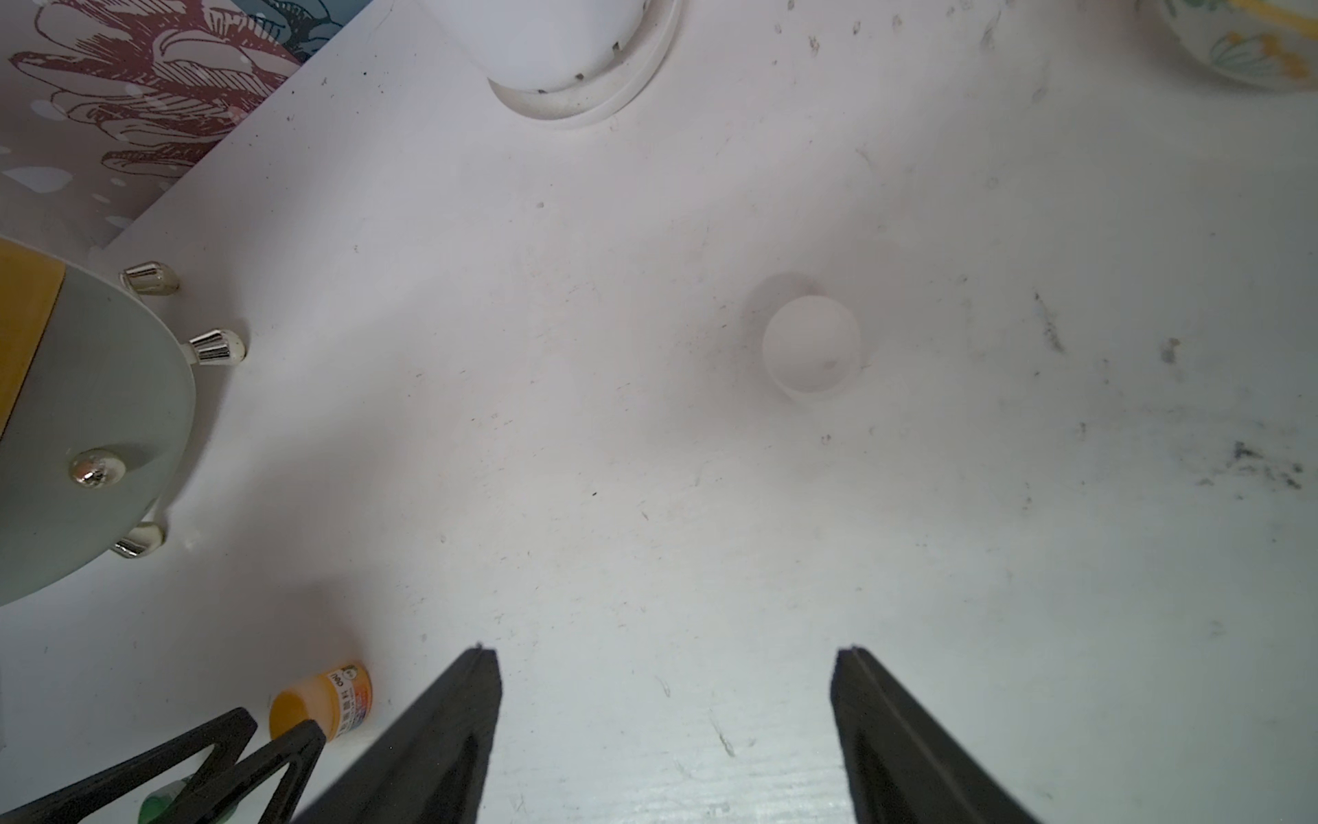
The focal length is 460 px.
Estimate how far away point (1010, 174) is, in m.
0.174
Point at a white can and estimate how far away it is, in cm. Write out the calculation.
Pixel: (811, 346)
Endpoints: (789, 301), (834, 391)
Size in pixels = √((834 − 789)² + (391 − 301)²) = 101 px
Real size ≈ 3.3 cm
Distance = focal length × real size ÷ size in pixels = 460 × 3.3 ÷ 101 = 15.0 cm
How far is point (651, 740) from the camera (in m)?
0.200
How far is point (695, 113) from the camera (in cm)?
22.6
